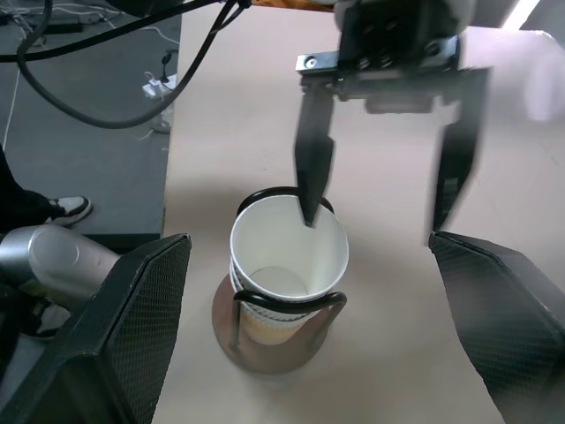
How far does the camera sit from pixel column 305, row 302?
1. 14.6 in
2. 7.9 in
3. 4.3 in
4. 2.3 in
2
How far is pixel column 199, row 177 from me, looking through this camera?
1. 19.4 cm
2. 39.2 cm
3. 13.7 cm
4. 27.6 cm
2
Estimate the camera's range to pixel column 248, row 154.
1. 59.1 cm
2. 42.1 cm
2
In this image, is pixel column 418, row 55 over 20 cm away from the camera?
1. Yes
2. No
2
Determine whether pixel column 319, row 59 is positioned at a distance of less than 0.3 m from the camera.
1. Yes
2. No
1
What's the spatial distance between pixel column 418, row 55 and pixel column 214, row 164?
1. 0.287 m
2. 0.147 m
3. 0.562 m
1
